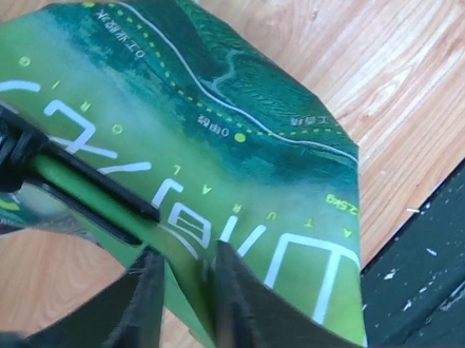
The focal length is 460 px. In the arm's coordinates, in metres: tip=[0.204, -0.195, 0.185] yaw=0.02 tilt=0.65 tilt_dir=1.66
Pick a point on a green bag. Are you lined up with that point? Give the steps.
Green bag: at (133, 77)
Spot straight below the gripper: (188, 246)
Offset right in the picture ≈ -0.024 m
Offset up in the picture ≈ 0.053 m
Picture right, in the arm's axes = (cos(yaw), sin(yaw)) = (cos(0.02), sin(0.02)) = (1.000, 0.020)
Picture up, in the arm's axes = (-sin(yaw), cos(yaw)) = (-0.020, 1.000)
Move = offset right × picture right + offset up × picture up = -0.024 × (1.000, 0.020) + 0.053 × (-0.020, 1.000) = (-0.025, 0.053) m
Goal = tip + move = (0.204, -0.195) + (-0.025, 0.053) = (0.179, -0.142) m
Distance to move = √((-0.025)² + 0.053²) = 0.059 m
Lined up (within 0.02 m)? 0.059 ≥ 0.02, so no
